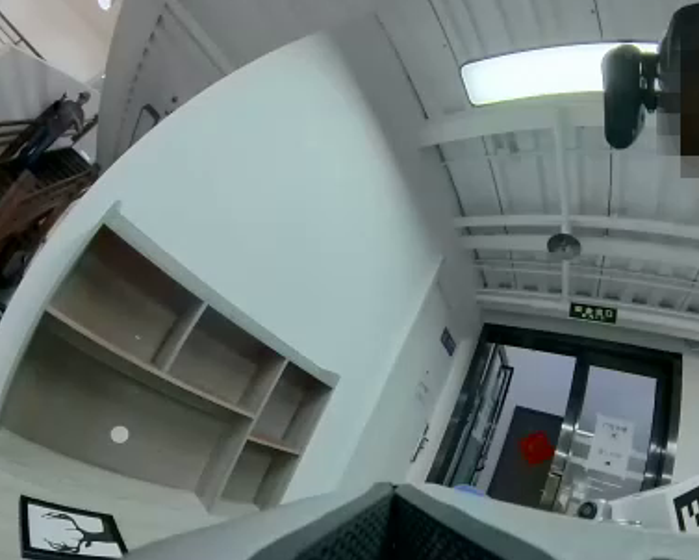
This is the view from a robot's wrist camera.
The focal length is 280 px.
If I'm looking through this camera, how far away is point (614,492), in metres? 1.149 metres
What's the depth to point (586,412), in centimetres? 168.6 centimetres
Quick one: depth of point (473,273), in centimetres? 246.1 centimetres
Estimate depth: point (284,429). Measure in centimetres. 100.8 centimetres
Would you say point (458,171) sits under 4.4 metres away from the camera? yes
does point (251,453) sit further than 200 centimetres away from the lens no
